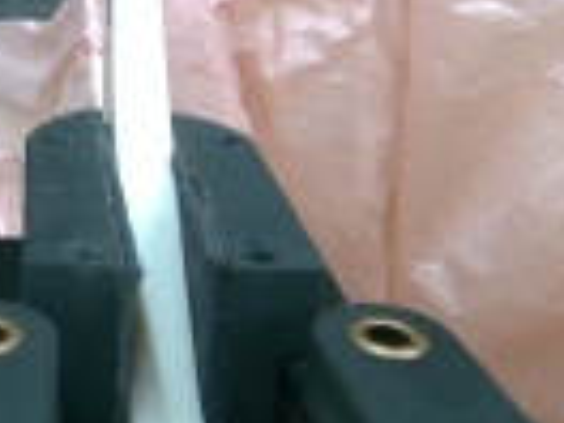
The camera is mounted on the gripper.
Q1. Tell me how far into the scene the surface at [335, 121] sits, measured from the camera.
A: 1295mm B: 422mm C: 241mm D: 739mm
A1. C: 241mm

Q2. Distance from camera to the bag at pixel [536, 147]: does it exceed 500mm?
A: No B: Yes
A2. A: No

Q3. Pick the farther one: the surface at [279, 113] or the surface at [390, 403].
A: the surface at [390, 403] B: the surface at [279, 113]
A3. B: the surface at [279, 113]

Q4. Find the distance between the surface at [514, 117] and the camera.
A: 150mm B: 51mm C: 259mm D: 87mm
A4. C: 259mm

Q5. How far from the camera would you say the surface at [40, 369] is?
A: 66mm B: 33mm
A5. A: 66mm

